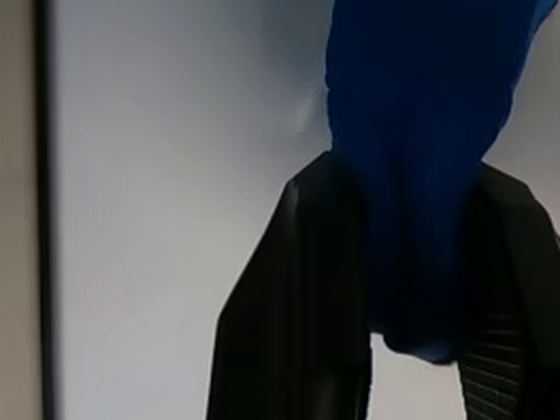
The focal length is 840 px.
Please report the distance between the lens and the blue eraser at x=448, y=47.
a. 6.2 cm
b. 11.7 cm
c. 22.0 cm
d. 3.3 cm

b

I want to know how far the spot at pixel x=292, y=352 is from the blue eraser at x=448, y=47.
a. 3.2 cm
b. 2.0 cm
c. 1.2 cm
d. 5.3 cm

d

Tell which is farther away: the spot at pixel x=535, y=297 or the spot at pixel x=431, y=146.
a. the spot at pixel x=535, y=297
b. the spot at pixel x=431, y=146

b

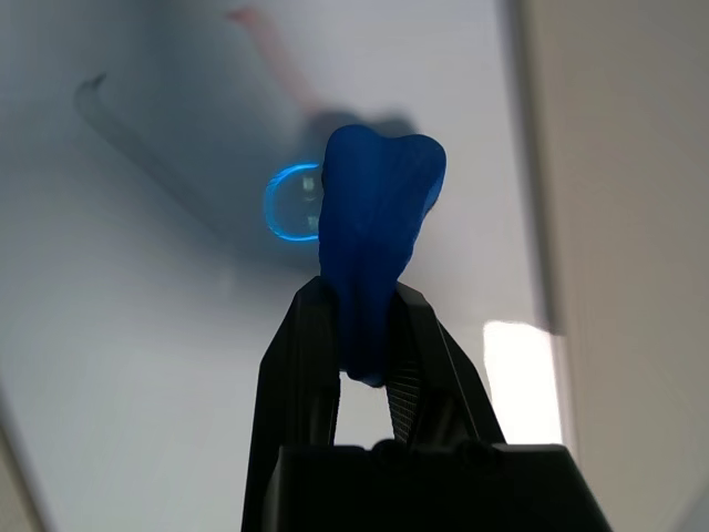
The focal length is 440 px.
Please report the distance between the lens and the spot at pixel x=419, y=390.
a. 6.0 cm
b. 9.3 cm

b

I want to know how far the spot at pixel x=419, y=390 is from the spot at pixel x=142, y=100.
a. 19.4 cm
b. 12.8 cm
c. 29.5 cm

b

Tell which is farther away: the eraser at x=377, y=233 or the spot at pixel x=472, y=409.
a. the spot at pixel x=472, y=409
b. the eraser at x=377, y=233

b

